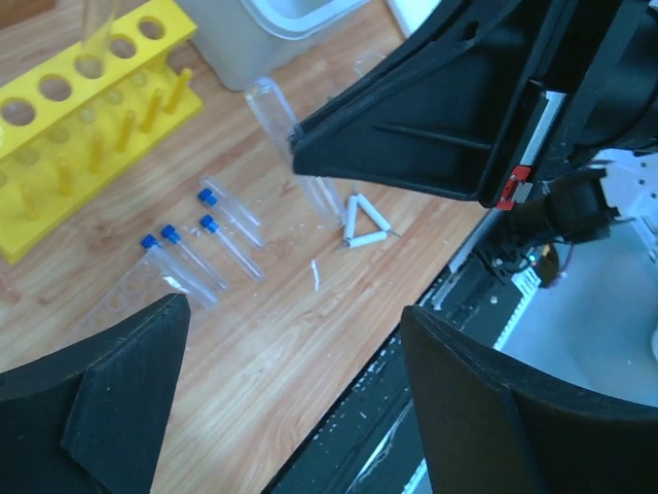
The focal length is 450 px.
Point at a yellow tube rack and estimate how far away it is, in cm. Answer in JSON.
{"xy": [102, 126], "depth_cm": 40.3}
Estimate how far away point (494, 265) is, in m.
0.60
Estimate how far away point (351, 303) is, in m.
0.50
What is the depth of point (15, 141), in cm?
29.9
